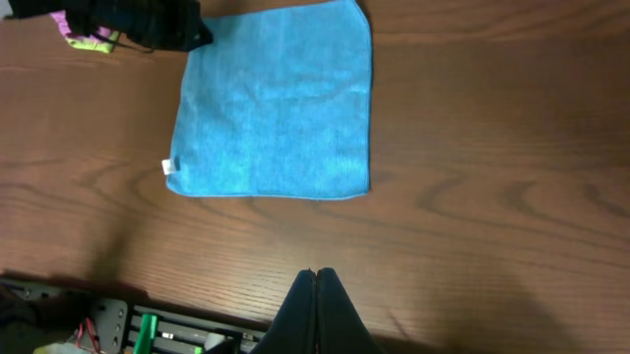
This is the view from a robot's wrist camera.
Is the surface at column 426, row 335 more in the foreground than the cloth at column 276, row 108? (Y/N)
Y

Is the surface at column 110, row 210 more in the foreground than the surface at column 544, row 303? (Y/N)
N

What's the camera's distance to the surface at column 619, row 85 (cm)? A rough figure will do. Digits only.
36

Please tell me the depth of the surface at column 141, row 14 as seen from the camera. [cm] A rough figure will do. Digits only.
38

